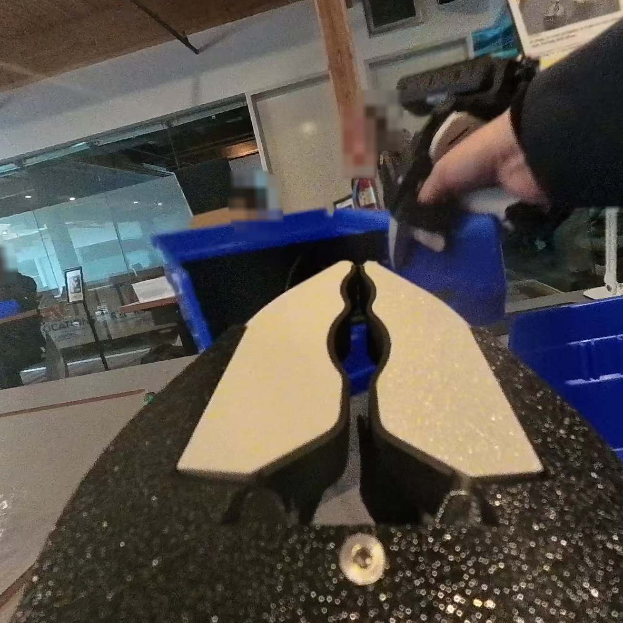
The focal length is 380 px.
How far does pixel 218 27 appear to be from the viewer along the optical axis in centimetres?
374.1

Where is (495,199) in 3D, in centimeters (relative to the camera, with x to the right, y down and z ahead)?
(13.3, -8.0, 25.3)

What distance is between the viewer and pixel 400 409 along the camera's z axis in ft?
0.243

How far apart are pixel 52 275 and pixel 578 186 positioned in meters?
5.697

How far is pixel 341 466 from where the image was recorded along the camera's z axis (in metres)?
0.076

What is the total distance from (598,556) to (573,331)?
0.227 metres

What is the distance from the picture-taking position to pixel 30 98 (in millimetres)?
4391

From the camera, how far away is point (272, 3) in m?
3.496

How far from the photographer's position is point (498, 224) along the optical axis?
0.257m

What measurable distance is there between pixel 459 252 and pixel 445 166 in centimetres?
6.6

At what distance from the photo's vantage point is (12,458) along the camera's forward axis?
510mm

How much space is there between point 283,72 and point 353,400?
4.128 m

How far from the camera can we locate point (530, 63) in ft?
0.791

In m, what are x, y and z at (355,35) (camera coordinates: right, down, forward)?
(0.456, -2.612, 3.457)

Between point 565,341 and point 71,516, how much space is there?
267 millimetres

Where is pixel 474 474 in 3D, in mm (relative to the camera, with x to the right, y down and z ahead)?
(28, 27, 62)

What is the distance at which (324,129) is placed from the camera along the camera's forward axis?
3.788m

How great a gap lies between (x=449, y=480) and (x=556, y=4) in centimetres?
67.7
